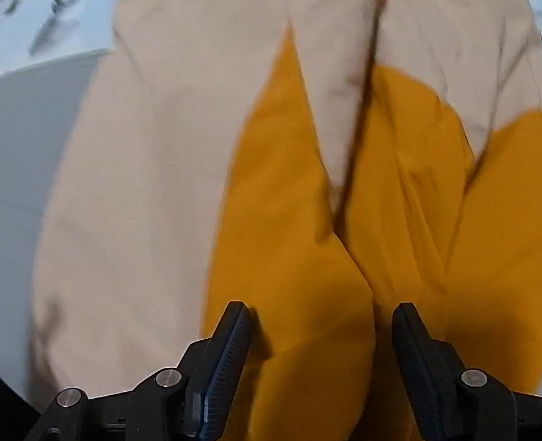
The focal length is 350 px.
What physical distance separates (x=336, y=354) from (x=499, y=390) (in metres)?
0.053

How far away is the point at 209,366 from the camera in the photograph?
0.078m

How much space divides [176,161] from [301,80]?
69 mm

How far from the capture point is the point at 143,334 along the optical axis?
0.474 ft

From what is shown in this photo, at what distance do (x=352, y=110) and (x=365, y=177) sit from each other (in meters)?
0.031

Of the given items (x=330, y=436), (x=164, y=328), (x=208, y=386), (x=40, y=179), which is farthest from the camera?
(x=40, y=179)

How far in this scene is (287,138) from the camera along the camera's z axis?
5.62 inches

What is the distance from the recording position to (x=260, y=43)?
16.1 centimetres

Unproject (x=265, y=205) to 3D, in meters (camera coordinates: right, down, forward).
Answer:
(-0.002, -0.006, 0.135)

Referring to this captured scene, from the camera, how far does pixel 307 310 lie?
107 mm

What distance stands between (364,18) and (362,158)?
77mm

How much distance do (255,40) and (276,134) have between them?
0.059m

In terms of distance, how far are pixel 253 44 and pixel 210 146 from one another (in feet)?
0.190

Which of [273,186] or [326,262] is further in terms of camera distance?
[273,186]

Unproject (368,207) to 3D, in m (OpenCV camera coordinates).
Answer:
(0.040, -0.005, 0.142)

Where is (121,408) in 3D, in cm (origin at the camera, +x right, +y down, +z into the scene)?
(-3.5, 4.2, 6.7)

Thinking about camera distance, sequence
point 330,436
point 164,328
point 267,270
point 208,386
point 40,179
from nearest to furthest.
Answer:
point 208,386
point 330,436
point 267,270
point 164,328
point 40,179

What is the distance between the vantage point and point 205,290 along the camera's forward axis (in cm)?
13.6

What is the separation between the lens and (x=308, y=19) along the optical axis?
0.157 meters

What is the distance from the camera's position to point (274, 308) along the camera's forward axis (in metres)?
0.109

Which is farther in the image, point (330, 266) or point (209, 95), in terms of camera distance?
point (209, 95)

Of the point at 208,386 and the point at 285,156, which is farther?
the point at 285,156

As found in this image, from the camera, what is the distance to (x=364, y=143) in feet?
0.495
